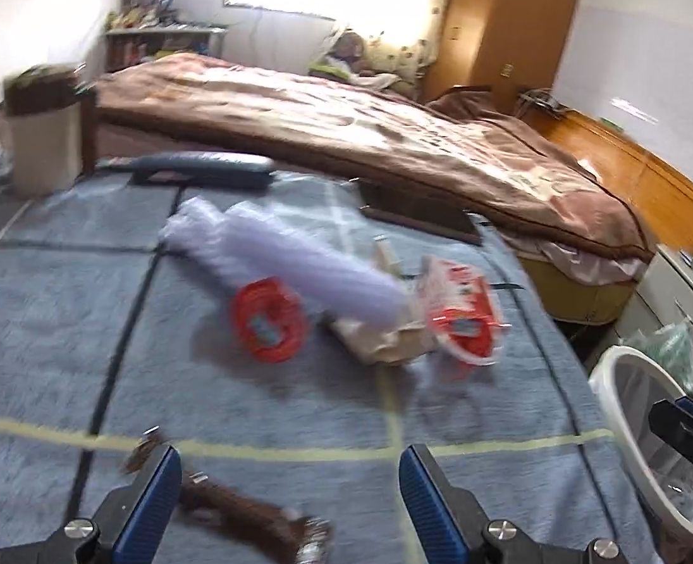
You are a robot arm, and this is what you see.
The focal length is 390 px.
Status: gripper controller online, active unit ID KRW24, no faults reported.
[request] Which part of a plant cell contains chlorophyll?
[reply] The chloroplasts
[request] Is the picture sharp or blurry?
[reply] Blurry, as if from motion
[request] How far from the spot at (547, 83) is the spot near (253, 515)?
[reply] Estimated: 259.8 centimeters.
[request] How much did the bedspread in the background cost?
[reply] Can't tell from the photo
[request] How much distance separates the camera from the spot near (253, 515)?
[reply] 13.4 centimeters, roughly.
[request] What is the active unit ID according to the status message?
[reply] The active unit ID is KRW24.
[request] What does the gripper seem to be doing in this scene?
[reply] It seems to be clearing litter off a cloth-covered table, perhaps into the bin beside it.
